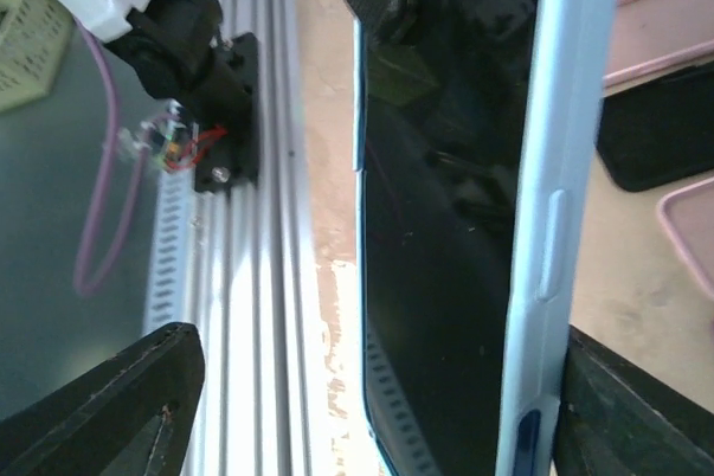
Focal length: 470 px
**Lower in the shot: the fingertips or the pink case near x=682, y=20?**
the fingertips

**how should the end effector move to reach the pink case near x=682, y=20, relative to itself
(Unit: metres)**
right by 0.240, up by 0.033, forward by 0.308

